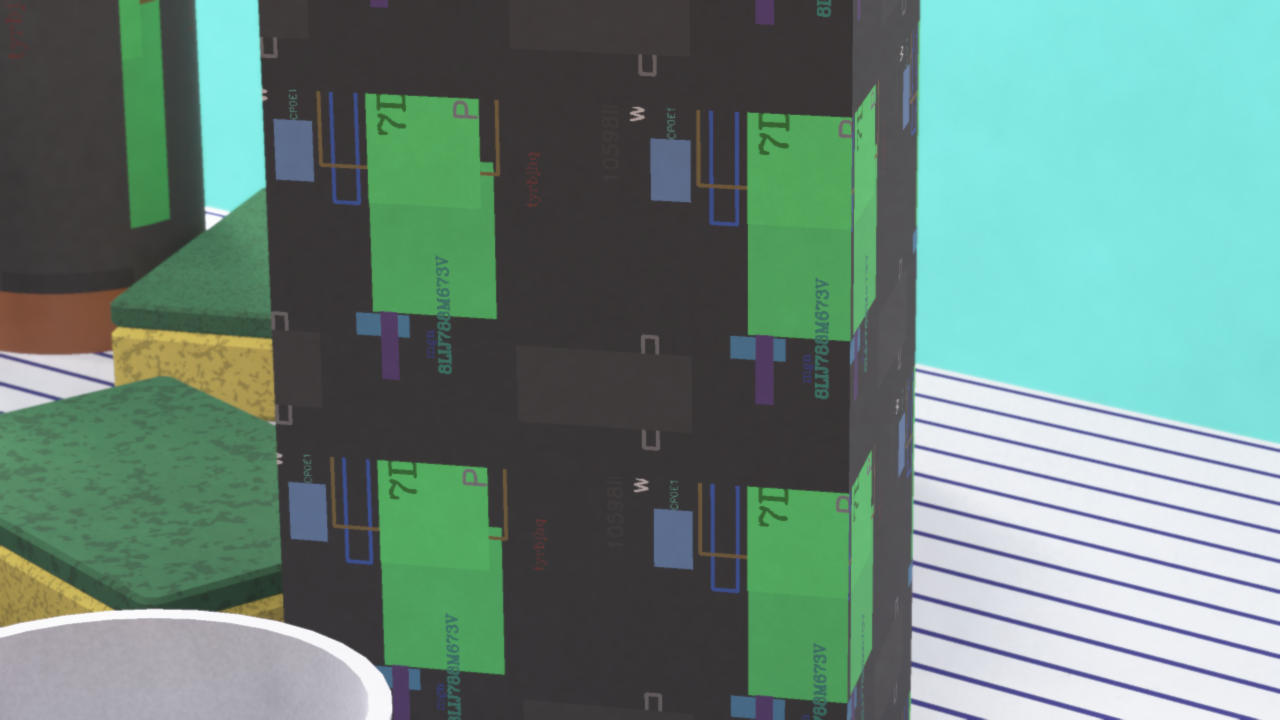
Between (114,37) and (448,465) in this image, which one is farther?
(114,37)

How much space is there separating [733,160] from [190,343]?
28.1cm

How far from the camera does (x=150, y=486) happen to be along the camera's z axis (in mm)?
745

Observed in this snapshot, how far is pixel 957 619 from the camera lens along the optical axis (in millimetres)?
741

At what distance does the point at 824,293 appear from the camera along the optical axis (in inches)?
23.61

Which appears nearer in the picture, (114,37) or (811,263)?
(811,263)

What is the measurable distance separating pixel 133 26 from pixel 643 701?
31.0 cm

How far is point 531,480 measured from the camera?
2.038ft

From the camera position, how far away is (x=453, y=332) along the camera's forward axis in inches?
24.26

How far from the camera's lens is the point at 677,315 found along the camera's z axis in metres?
0.61

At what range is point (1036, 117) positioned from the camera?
1.14 meters

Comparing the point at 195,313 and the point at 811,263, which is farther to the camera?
the point at 195,313

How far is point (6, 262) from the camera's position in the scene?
35.25 inches

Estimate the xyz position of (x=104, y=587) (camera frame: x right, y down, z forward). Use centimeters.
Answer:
(-9.8, 4.2, 70.0)

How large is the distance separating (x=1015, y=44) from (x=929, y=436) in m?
0.32

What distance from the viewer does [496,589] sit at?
62.9 centimetres

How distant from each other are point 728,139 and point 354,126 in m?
0.06

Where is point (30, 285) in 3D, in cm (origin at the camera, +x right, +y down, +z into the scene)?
(-14.3, -1.7, 89.6)

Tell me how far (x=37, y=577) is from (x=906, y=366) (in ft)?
0.57

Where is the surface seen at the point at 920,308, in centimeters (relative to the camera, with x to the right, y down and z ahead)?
(8.6, -1.6, 117.9)

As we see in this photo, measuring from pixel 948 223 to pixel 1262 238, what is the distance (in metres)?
0.11
